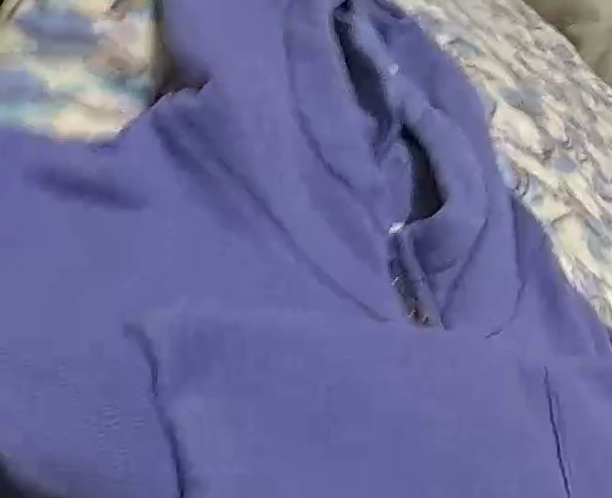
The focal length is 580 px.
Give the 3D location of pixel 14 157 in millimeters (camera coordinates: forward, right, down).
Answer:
(174, -93, -35)

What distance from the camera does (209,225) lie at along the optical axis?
7.77 inches

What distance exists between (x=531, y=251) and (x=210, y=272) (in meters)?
0.190

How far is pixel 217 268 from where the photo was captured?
18.8cm

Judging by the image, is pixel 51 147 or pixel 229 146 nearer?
pixel 51 147

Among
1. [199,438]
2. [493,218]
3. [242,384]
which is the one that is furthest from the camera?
[493,218]

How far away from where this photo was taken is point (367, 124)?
273 mm

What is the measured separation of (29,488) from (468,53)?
557mm

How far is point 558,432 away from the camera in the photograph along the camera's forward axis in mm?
217

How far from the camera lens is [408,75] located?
354 mm

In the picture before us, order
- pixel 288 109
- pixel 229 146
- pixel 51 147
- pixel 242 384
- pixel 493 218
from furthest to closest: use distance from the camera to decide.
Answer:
pixel 493 218, pixel 288 109, pixel 229 146, pixel 51 147, pixel 242 384

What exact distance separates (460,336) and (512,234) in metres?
0.090

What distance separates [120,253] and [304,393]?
70 millimetres

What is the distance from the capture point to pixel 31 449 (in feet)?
0.372

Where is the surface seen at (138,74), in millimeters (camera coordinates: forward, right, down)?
(261, -74, -86)

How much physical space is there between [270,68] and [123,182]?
9.8cm

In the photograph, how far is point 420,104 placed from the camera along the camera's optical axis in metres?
0.322

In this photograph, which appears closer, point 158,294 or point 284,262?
point 158,294

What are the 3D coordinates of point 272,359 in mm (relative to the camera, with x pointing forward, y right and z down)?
(165, -10, 32)

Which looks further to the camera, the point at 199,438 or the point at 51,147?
the point at 51,147

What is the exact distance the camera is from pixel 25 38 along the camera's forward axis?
9.74 inches

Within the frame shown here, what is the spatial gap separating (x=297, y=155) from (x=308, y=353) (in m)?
0.089

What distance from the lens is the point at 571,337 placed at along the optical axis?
0.949 feet
